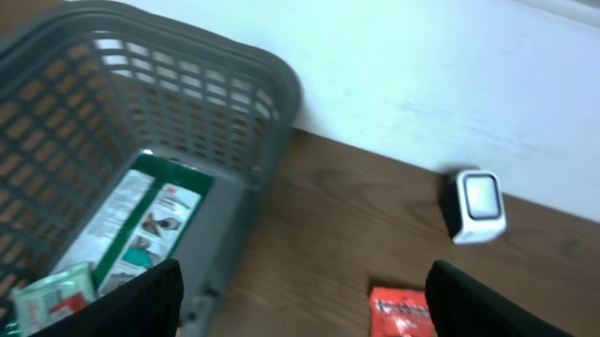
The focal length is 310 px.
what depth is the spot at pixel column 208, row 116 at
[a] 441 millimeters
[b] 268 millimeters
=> a
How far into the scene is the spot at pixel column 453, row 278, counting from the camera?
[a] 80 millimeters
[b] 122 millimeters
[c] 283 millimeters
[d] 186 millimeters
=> a
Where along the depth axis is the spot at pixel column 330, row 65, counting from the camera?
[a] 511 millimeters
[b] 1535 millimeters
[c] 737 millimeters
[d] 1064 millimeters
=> a
